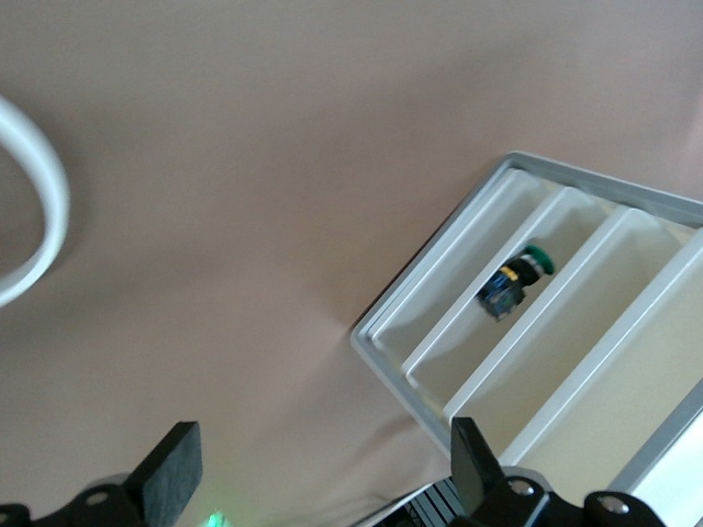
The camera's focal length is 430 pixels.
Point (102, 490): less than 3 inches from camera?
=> no
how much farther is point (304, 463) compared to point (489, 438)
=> 8.1 inches
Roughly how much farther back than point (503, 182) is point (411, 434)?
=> 7.5 inches
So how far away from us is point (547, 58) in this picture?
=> 17.5 inches
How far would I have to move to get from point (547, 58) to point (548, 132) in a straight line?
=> 3.2 inches
